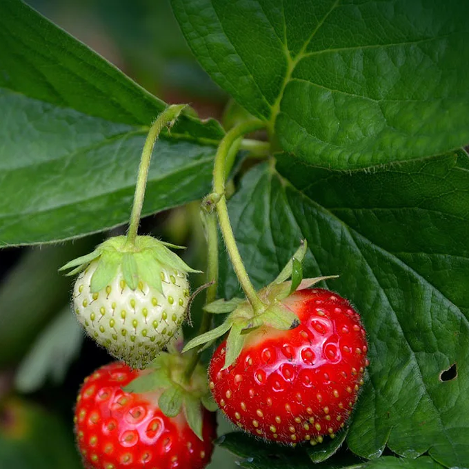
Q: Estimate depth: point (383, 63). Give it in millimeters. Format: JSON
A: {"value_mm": 178}
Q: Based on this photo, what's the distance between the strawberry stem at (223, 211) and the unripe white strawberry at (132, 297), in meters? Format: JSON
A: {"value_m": 0.020}
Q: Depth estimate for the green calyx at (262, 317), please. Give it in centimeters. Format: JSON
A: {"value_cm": 18.2}
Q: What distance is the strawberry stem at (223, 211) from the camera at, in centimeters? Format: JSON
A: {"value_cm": 18.3}
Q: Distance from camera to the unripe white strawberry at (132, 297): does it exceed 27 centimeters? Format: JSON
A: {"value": false}
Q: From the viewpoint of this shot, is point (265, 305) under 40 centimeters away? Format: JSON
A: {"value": true}
